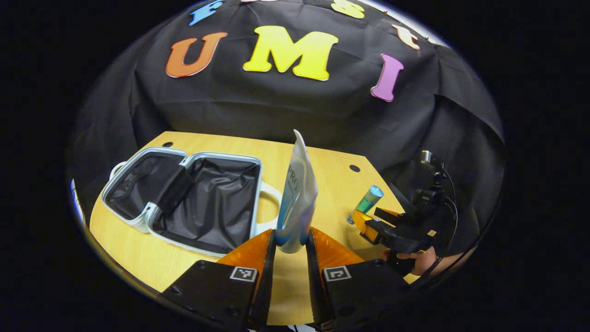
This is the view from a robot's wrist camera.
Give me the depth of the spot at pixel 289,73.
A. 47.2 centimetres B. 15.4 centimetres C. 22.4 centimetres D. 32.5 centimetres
A.
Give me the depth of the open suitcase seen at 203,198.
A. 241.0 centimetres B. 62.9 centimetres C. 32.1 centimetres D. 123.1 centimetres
C.
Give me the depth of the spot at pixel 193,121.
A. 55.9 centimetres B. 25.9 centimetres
A.
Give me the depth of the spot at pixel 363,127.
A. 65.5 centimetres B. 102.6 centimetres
A.
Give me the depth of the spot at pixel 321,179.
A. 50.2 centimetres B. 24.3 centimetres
A.
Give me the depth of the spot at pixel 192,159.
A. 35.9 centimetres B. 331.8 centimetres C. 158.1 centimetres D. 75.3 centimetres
A.
